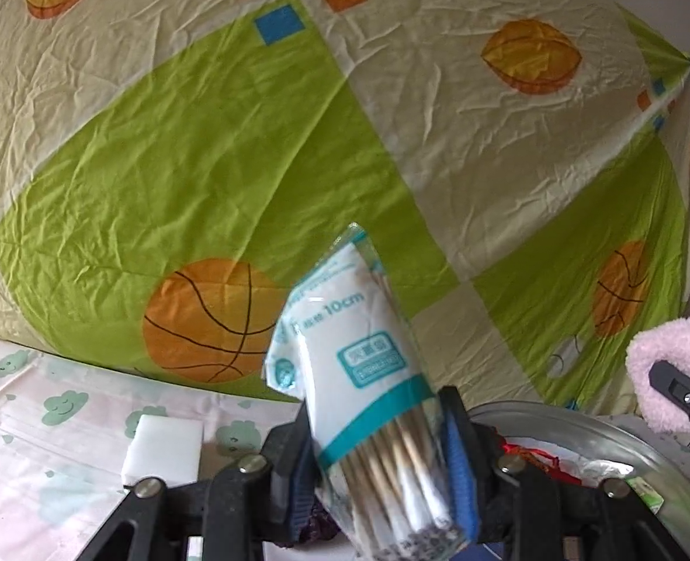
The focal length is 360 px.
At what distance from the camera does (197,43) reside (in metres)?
0.258

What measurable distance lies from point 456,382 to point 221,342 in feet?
0.939

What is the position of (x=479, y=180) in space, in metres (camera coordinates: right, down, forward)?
(0.137, -0.106, 0.342)

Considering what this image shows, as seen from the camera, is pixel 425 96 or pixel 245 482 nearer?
pixel 245 482

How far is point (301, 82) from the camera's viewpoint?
28.6 centimetres

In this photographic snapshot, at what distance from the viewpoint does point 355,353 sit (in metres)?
0.103

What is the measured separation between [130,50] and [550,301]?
0.571 m

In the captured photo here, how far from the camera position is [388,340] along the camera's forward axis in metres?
0.107

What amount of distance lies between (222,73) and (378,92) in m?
0.145

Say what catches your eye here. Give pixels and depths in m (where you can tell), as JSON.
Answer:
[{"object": "round metal tray", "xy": [650, 457], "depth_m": 0.243}, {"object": "pink cloud-print sheet", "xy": [13, 480]}, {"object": "white sponge block", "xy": [162, 448], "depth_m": 0.225}]

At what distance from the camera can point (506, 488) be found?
0.214 ft

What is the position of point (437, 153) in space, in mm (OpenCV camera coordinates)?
(87, -124, 323)

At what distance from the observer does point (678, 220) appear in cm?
41.3

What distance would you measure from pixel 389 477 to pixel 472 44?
0.394 m

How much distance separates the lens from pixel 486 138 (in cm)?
32.9

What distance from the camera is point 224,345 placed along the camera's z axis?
1.119 feet

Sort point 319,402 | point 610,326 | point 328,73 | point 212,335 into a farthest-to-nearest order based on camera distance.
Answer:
point 610,326 > point 212,335 > point 328,73 > point 319,402

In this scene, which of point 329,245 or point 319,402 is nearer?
point 319,402
